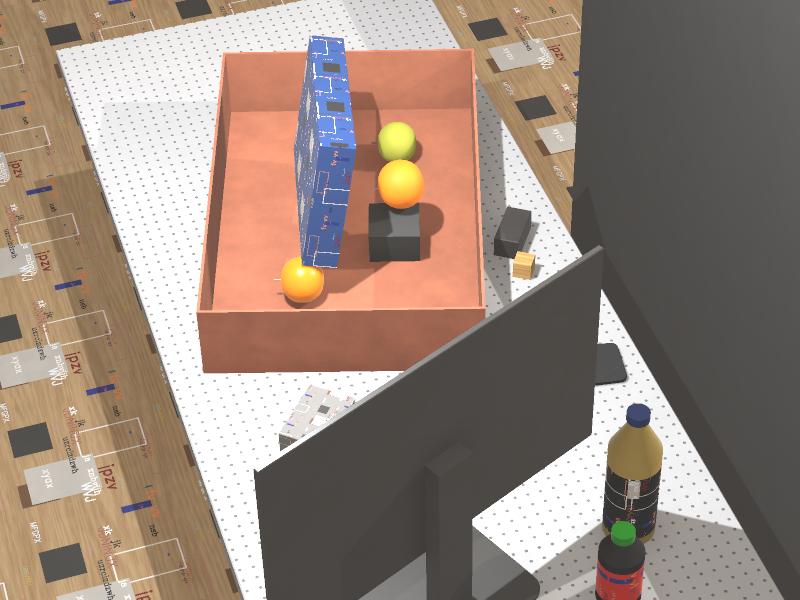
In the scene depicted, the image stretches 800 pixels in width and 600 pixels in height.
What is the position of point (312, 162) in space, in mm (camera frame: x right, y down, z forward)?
(-125, -196, 2938)

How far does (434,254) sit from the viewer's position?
309.8cm

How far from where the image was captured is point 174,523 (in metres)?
3.713

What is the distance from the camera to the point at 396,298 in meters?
3.029

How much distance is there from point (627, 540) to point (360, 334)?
54.0 cm

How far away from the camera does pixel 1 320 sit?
4107 millimetres

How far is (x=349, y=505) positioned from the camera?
7.721 ft

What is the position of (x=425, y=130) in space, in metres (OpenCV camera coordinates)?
(0.041, -0.273, 3.315)

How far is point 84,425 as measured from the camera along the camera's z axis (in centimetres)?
389.4

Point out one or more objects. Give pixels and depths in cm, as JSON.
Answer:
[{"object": "bottle", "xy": [620, 564], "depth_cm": 254.5}]

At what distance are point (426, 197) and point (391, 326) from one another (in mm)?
387

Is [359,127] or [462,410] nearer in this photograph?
[462,410]

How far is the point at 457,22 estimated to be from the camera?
4811 millimetres

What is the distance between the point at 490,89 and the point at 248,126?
138.1 cm

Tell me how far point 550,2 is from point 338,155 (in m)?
2.098

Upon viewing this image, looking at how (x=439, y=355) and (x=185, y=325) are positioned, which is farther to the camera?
(x=185, y=325)

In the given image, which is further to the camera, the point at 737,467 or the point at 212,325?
the point at 737,467

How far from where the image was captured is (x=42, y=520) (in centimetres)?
372.4
